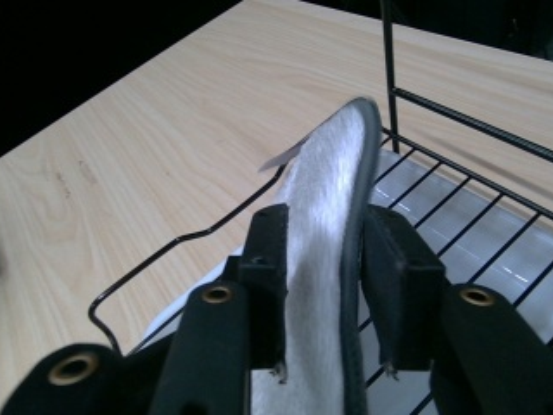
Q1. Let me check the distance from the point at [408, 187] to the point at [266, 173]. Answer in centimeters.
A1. 11.1 centimeters

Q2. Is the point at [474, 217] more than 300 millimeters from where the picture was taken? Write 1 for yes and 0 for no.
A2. 0

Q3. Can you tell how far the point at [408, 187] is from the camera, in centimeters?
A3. The point at [408, 187] sits about 21.3 centimeters away.

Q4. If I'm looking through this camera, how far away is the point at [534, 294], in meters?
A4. The depth is 0.160 meters.

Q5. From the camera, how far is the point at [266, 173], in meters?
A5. Roughly 0.285 meters.

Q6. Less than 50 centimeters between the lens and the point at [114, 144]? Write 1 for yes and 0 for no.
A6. 1

